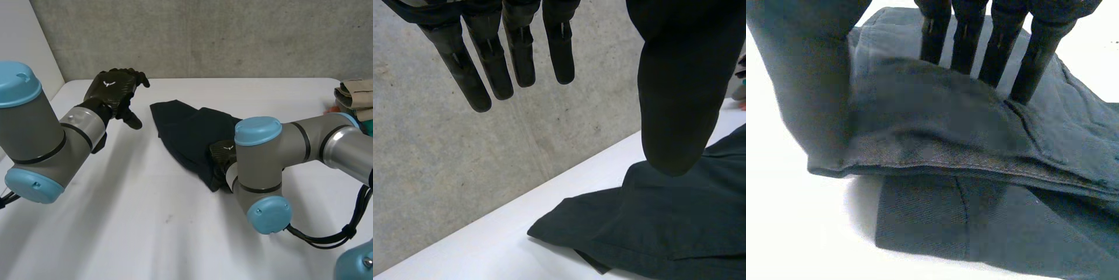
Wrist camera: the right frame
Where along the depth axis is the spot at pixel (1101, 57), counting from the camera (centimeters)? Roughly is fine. 50 centimeters
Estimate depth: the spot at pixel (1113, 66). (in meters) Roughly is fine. 0.50 meters
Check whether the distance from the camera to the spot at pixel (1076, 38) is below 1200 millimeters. Yes
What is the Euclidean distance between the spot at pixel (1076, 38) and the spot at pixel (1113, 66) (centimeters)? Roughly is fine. 10 centimeters
